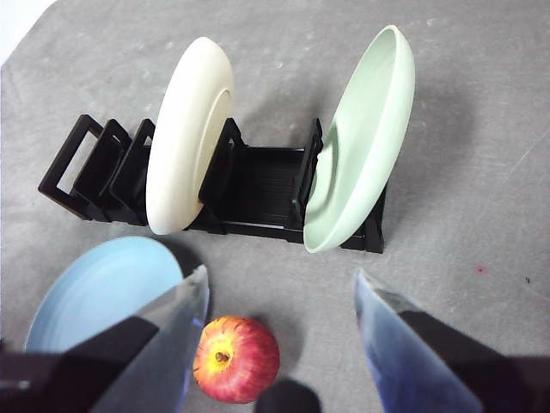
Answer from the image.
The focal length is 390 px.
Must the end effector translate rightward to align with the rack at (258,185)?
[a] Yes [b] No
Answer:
b
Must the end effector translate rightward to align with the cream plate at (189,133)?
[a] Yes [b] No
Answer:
b
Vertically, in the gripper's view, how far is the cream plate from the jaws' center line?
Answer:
Up 1.3 cm.
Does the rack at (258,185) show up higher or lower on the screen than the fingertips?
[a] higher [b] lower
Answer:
a
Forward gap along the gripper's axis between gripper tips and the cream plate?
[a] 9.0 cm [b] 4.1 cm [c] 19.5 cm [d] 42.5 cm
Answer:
c
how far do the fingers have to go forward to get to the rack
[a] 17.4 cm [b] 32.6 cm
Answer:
b
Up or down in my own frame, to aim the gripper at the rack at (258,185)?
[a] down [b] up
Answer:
a
